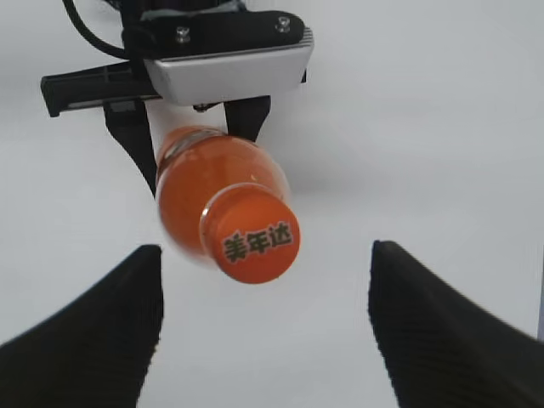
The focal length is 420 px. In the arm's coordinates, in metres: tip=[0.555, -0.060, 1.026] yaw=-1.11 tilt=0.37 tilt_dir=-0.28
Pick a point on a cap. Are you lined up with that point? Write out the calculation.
Cap: pixel (255, 234)
Where the gripper would land: (259, 263)
Gap right in the picture ≈ -0.002 m
Gap up in the picture ≈ 0.010 m
Picture right, in the arm's axes = (cos(yaw), sin(yaw)) = (cos(-1.11), sin(-1.11)) = (0.445, -0.896)
Picture up, in the arm's axes = (-sin(yaw), cos(yaw)) = (0.896, 0.445)
Move = gap right · picture right + gap up · picture up = -0.002 · (0.445, -0.896) + 0.010 · (0.896, 0.445) = (0.008, 0.006) m
New position = tip + move = (0.555, -0.060) + (0.008, 0.006) = (0.563, -0.054) m
Length of the move = √(0.008² + 0.006²) = 0.010 m
Lined up (within 0.02 m)? 0.010 < 0.02, so yes
